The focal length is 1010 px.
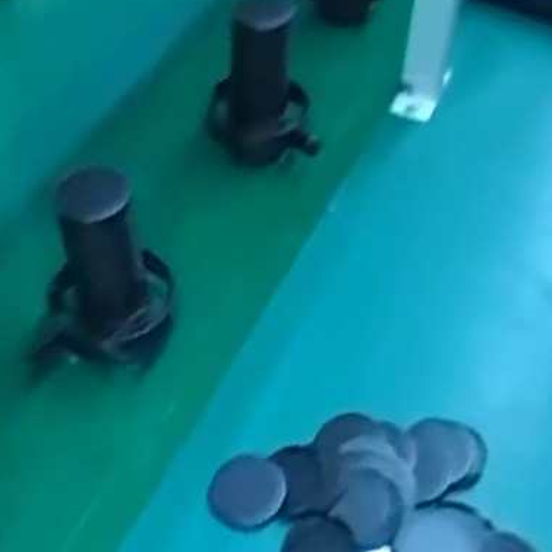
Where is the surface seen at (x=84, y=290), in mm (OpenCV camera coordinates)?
(-141, 11, 741)

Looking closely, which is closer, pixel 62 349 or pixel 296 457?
pixel 296 457

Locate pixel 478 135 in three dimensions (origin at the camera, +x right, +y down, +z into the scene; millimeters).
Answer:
(210, -146, 1056)

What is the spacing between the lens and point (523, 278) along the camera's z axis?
1002mm

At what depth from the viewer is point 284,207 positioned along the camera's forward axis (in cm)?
107.9

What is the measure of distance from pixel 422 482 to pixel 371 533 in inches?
2.04

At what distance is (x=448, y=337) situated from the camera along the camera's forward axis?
1.12m

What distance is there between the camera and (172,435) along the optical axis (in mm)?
829

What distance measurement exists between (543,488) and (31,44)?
0.87 metres

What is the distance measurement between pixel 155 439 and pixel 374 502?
0.21m

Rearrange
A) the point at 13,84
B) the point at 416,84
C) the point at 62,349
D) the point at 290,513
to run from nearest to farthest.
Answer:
the point at 290,513
the point at 62,349
the point at 416,84
the point at 13,84

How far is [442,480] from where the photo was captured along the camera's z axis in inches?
27.83

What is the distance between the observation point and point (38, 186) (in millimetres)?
1410

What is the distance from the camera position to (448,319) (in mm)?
1113

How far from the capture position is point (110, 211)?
68.2 cm

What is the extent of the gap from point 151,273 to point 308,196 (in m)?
0.33

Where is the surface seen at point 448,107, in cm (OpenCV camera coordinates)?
(18.0, -17.6, 105.9)

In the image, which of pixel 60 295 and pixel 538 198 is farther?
pixel 538 198

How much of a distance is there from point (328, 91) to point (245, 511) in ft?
1.70

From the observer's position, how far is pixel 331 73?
106.3 cm

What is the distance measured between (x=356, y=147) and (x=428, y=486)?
441mm

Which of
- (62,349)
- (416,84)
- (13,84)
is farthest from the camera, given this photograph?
(13,84)

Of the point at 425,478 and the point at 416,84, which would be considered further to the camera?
the point at 416,84
